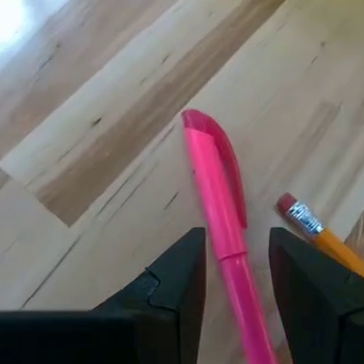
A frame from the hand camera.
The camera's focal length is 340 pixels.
Estimate the true distance between the slim pink-red pen near x=224, y=222 and the orange pencil near x=319, y=231. Reply in plain English.
About 3.7 cm.
distance from camera to the orange pencil near x=319, y=231? Reply in plain English.
I'd say 12.7 cm.
Is the camera closer to pixel x=158, y=291 than to pixel x=48, y=251? (Y/N)
Y.
Camera distance of pixel x=43, y=194? Reply in plain English.
Somewhere near 14.4 cm.
Determine the additional camera distance of pixel x=229, y=52 over pixel x=225, y=150. Reply in plain English.
Roughly 2.3 cm.
Estimate the distance from the camera to the slim pink-red pen near x=224, y=222. Reply in plain English.
It's roughly 12.7 cm from the lens.
